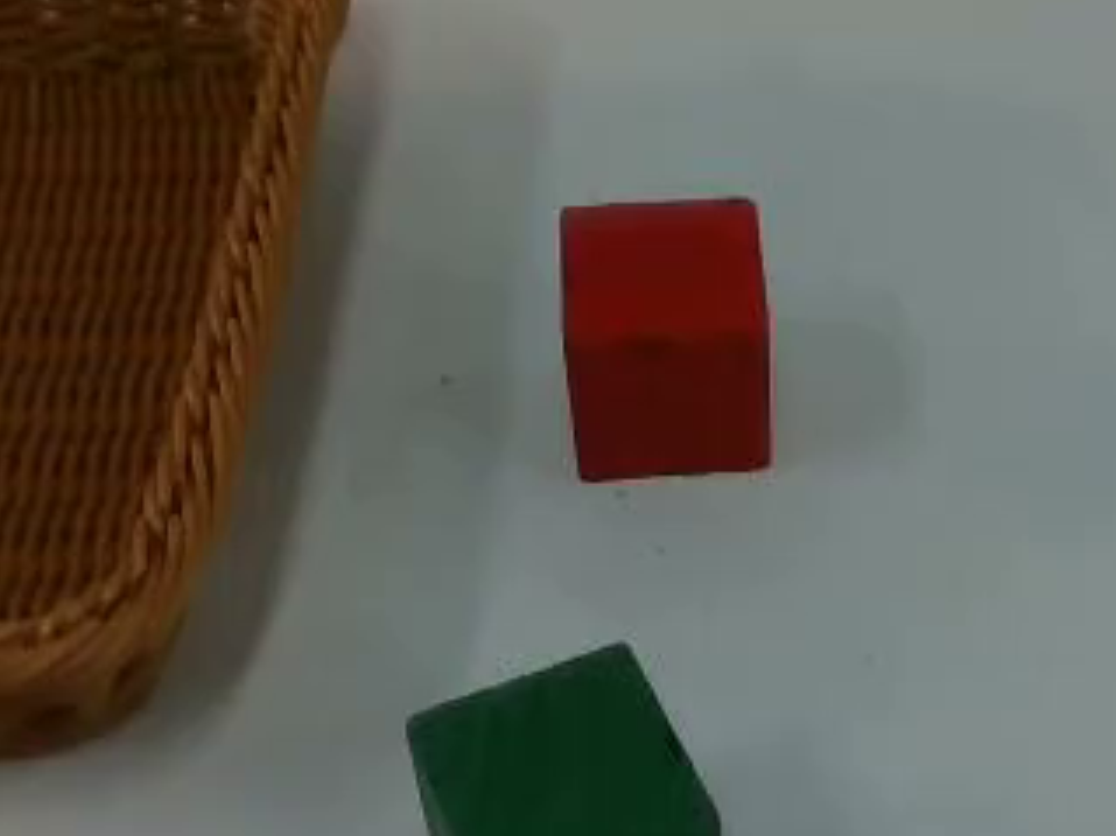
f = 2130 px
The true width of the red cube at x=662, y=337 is 48 mm.
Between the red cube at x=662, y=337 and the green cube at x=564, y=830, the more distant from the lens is the red cube.
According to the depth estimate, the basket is 464 mm from the camera.
